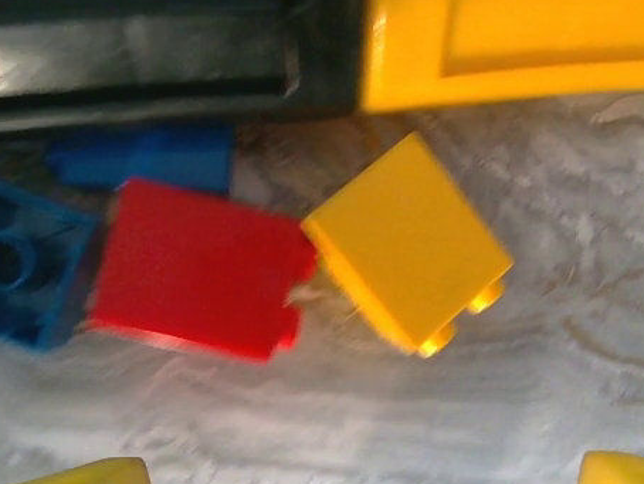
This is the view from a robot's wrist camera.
Going straight from the yellow brick at x=410, y=242 to the surface at x=606, y=175 covers 3.1 in.
Going straight from the red brick at x=196, y=267 to the surface at x=94, y=144 covers 1.6 in.
Going straight from the surface at x=456, y=2 to the surface at x=291, y=351 covers 3.7 in.
Going straight from the surface at x=271, y=6 to the surface at x=603, y=125 covers 4.3 in.
Looking through the camera, the yellow brick at x=410, y=242 is about 4.9 in away.
In camera coordinates, the red brick at x=196, y=267 has a depth of 4.7 in.
Checking the surface at x=94, y=144 against the surface at x=603, y=125, the one with less depth is the surface at x=94, y=144.
The depth of the surface at x=606, y=175 is 6.4 in.
